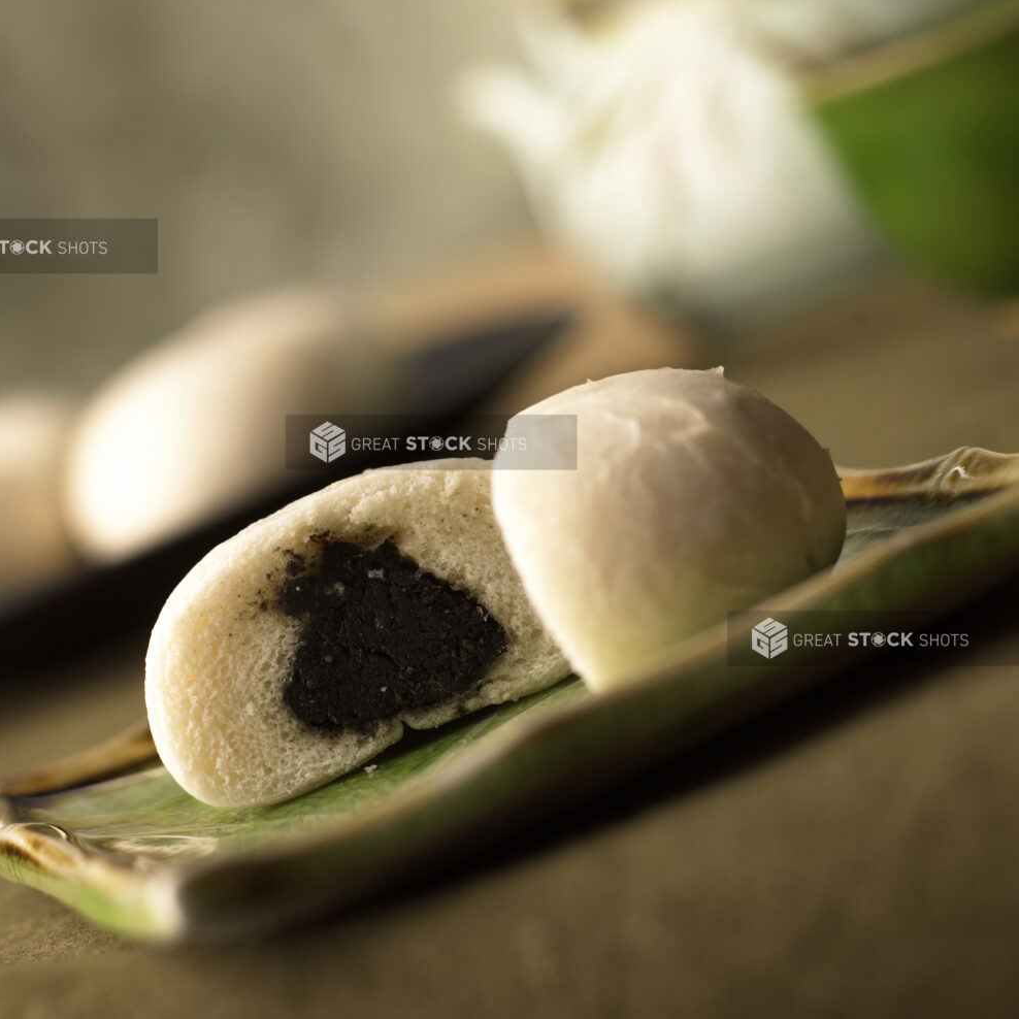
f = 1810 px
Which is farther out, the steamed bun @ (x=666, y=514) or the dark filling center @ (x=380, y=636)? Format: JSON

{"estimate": "dark filling center"}

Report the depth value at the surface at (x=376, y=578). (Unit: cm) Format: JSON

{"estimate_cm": 27.9}

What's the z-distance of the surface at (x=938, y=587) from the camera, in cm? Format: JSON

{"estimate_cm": 23.3}

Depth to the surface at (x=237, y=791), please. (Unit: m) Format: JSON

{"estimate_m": 0.269}

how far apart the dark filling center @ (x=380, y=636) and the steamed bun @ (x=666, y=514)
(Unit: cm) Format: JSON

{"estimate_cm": 5.8}

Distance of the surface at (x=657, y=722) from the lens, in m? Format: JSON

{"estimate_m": 0.225}

